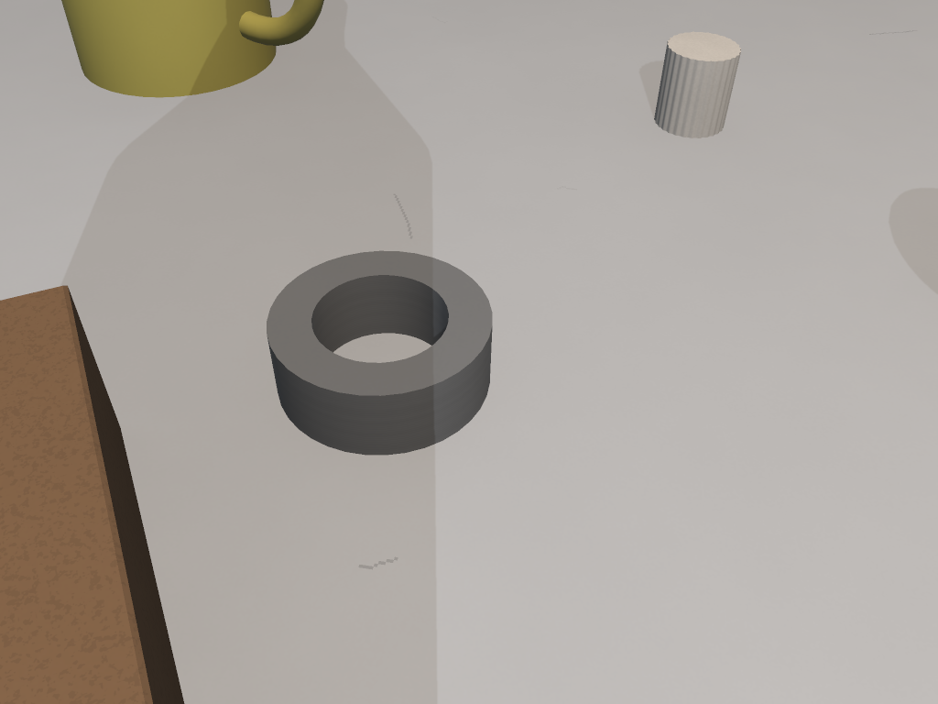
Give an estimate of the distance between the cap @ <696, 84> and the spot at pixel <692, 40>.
~1.8 centimetres

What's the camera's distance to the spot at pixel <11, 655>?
~11.3 centimetres

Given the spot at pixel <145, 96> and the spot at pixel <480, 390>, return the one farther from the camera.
the spot at pixel <145, 96>

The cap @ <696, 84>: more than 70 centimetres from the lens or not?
no

